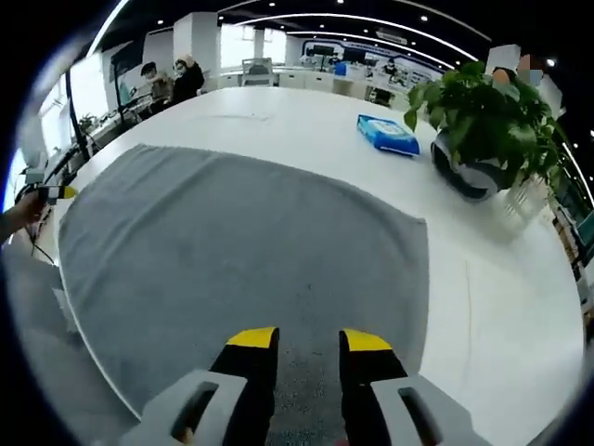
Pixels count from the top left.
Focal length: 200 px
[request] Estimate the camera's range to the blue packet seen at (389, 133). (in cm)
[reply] 34.9
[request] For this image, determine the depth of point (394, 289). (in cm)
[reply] 16.7
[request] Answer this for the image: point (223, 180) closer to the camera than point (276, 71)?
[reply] Yep.
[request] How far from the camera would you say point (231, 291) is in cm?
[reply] 15.4
